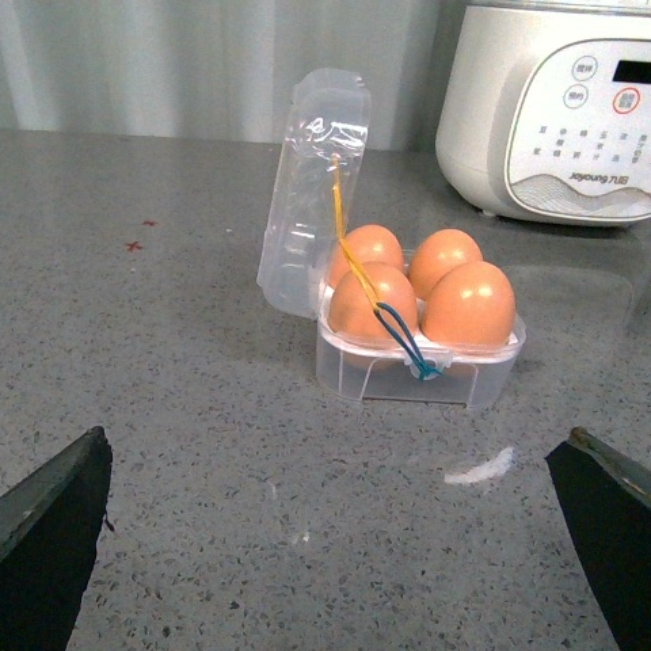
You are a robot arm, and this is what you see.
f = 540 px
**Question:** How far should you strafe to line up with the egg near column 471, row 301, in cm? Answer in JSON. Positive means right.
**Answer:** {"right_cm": 7.6}

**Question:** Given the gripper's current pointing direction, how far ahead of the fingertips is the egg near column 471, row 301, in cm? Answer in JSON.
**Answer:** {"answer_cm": 14.0}

